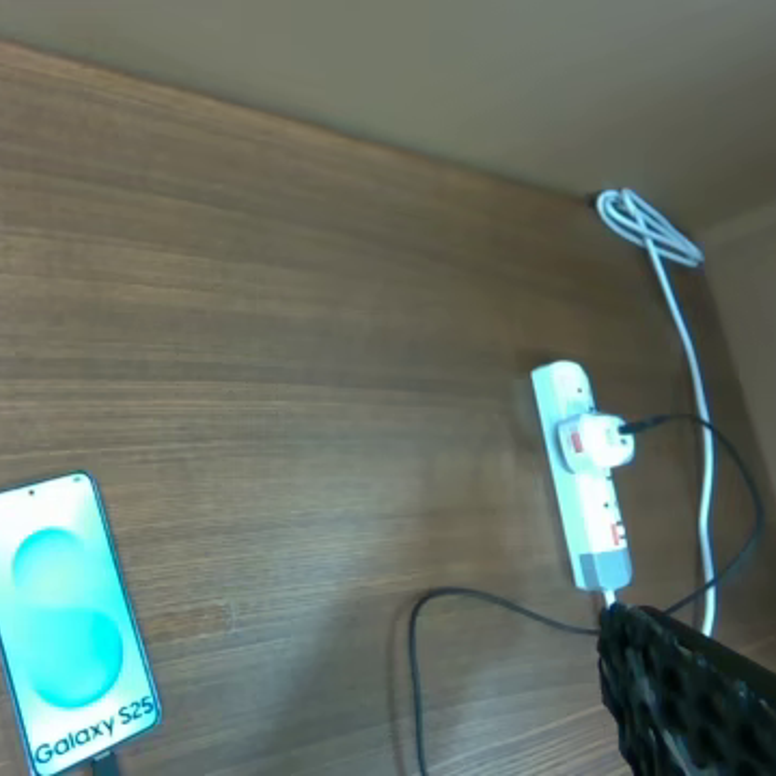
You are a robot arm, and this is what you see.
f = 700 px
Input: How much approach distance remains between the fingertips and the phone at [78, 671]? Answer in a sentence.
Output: Looking down the gripper's axis, the fingertips are behind the phone at [78, 671] by 190 mm.
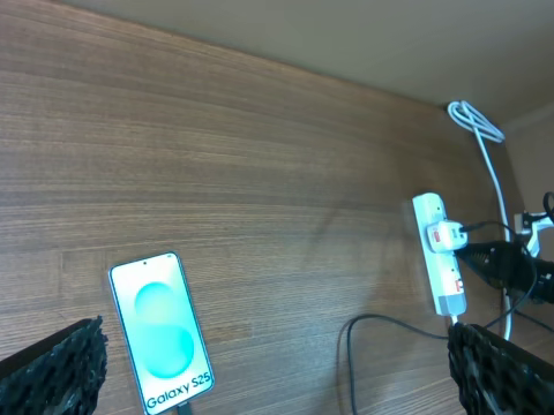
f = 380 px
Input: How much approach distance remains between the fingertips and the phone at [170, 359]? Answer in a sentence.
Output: Looking down the gripper's axis, the fingertips are behind the phone at [170, 359] by 190 mm.
